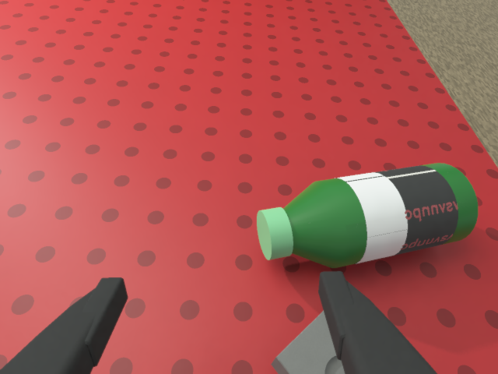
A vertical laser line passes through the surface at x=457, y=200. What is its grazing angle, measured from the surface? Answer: 60°
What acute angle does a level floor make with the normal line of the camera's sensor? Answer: 51°
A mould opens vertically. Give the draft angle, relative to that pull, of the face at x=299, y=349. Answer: 90°
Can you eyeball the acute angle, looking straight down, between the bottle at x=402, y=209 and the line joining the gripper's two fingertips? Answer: 13°
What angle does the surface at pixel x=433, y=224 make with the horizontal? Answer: 53°
